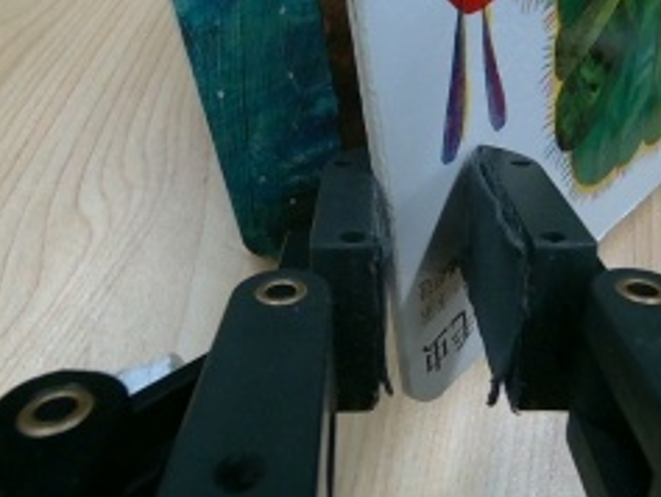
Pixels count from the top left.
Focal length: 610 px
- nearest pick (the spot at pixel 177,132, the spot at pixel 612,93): spot at pixel 612,93
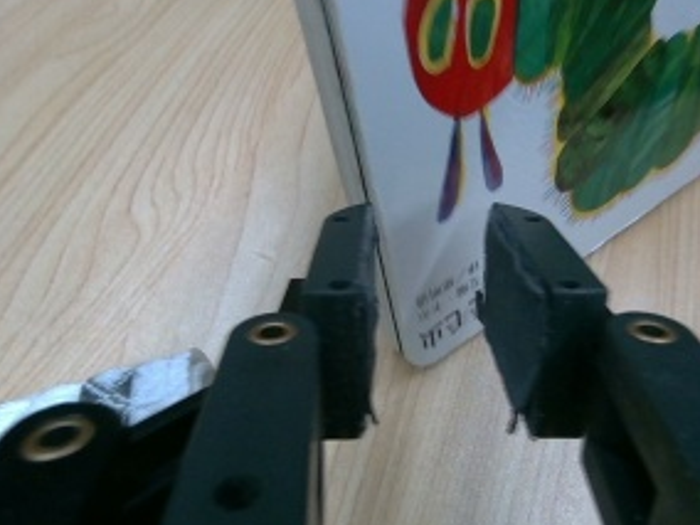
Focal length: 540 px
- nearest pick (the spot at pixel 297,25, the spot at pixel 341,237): spot at pixel 341,237
